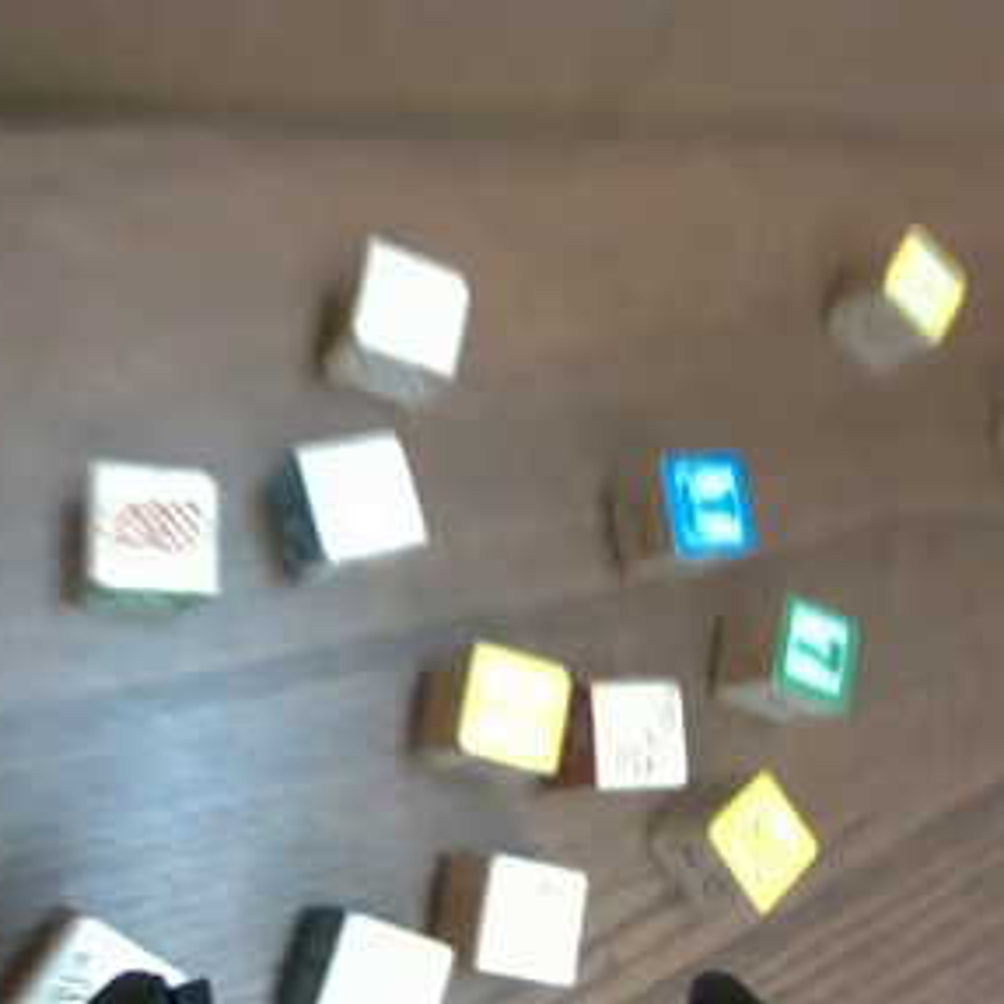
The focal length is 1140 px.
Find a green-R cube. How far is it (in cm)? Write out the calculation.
Pixel: (781, 669)
Endpoints: (715, 657), (855, 657)
Size in pixels = 855 - 715 = 140 px
Real size ≈ 4.3 cm
Depth = focal length * real size / size in pixels = 1140 * 4.3 / 140 = 35.0 cm
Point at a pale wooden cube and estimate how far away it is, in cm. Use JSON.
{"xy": [369, 967], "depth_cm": 28.4}
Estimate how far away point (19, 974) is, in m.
0.281
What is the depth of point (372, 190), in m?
0.359
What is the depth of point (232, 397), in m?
0.329
